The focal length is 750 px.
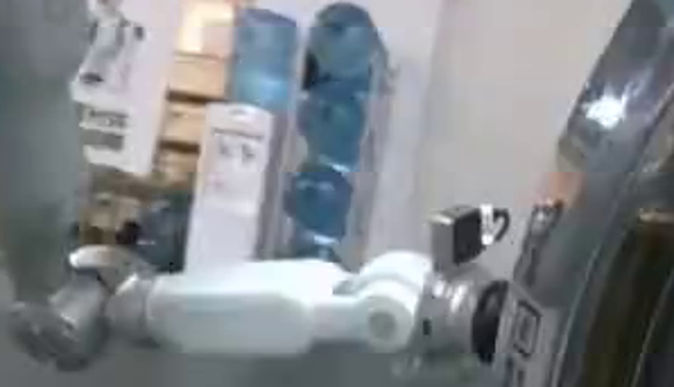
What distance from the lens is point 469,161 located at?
3637mm

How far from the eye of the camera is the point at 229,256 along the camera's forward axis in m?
3.555

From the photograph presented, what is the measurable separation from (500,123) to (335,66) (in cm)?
82.3

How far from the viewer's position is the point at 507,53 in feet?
11.747

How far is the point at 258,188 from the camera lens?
3.522 meters

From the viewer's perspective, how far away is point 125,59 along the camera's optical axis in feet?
12.594

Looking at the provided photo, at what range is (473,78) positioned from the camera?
3.621 metres

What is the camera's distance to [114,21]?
3840 mm

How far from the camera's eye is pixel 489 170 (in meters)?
3.615

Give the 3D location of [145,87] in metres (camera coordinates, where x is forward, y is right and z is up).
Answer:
(3.829, -0.867, 0.484)

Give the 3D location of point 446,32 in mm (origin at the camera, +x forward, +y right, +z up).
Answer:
(3646, 534, 762)

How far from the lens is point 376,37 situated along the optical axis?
136.62 inches

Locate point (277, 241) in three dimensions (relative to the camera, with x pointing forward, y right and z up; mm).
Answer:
(3606, -263, -227)
